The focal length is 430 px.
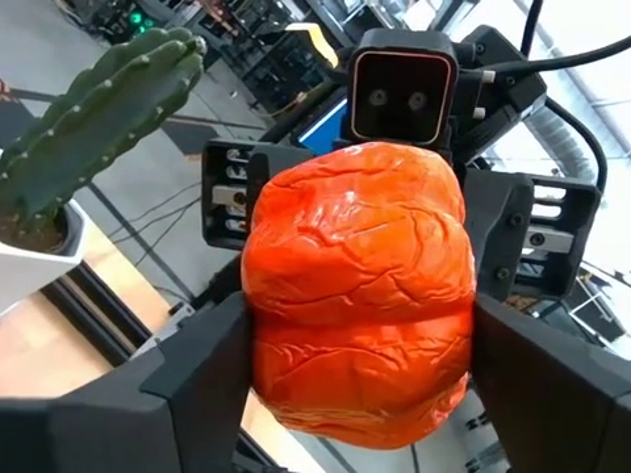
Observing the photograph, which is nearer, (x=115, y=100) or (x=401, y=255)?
(x=401, y=255)

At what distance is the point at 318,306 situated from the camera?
8.9 cm

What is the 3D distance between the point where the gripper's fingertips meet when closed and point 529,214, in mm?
106

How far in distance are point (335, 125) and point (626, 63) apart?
3.221 m

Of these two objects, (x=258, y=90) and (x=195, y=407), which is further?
(x=258, y=90)

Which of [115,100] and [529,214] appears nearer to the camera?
[529,214]

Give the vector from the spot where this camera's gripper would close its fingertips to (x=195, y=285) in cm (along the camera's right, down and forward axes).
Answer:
(-72.4, 27.4, 241.3)

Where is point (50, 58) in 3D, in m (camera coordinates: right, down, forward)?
(-1.817, -1.220, 2.897)

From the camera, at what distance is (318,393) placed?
0.293 ft

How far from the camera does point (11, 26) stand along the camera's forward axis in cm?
273.8

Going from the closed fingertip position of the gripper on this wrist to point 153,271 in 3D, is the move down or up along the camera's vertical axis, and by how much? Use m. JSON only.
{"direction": "down", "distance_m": 0.168}

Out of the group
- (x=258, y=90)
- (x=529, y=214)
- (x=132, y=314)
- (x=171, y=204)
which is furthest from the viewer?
(x=258, y=90)

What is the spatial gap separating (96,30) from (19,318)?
4.291 m

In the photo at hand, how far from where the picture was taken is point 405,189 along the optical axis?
0.097 metres

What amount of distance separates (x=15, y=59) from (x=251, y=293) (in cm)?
318.1

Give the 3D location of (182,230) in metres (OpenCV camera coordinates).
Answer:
(-0.901, -0.039, 2.872)

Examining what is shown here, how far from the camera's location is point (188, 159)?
3791 mm

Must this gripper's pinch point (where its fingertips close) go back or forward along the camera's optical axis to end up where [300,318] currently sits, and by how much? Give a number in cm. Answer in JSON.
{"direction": "back", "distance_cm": 1.9}

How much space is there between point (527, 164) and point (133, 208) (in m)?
3.564

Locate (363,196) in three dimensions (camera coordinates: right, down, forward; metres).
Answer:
(0.011, -0.009, 0.096)

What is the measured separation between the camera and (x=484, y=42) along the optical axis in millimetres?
246

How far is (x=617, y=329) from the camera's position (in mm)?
4081

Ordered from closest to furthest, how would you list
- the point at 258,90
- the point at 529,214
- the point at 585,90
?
the point at 529,214
the point at 585,90
the point at 258,90

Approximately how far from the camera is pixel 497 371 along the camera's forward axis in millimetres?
86

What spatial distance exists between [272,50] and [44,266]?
528.9 centimetres

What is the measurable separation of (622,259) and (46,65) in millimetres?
4988

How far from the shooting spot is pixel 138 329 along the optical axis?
0.570 metres
